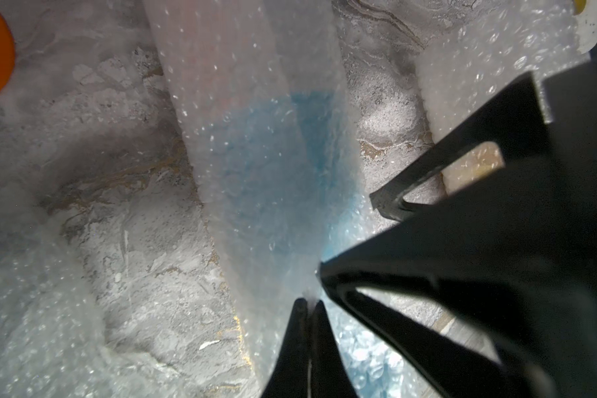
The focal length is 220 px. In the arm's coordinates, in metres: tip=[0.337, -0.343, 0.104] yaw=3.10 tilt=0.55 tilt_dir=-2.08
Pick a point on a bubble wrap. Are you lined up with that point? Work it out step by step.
Bubble wrap: at (523, 37)
Spot straight below the gripper: (283, 257)
Error right in the image ~ 0.131 m
Error up in the image ~ 0.135 m
Image right, in the arm's axes = (cos(yaw), sin(yaw)) = (cos(3.10), sin(3.10)) = (-0.999, 0.042)
Image up, in the arm's axes = (-sin(yaw), cos(yaw)) = (-0.042, -0.999)
Move = error right * image right + error up * image up = 0.131 * (-0.999, 0.042) + 0.135 * (-0.042, -0.999) = (-0.137, -0.129) m
Goal = tip + move = (0.337, -0.343) + (-0.137, -0.129) = (0.200, -0.472) m
Distance to move = sqrt((-0.137)**2 + (-0.129)**2) = 0.188 m
Lined up (within 0.02 m)? 0.188 >= 0.02, so no
